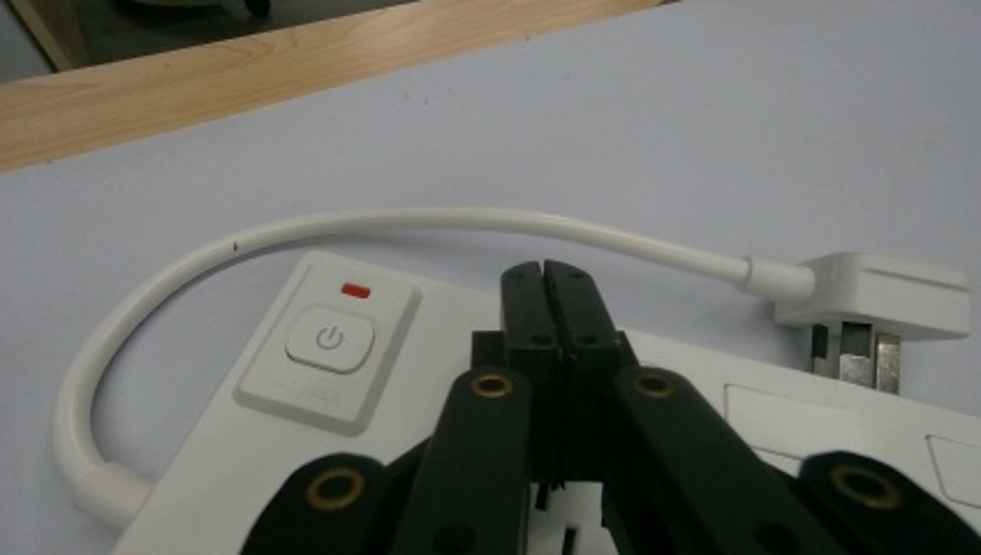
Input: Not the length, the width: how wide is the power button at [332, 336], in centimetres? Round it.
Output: 2
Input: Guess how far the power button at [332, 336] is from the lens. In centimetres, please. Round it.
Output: 11
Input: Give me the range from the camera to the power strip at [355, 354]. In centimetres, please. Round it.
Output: 11
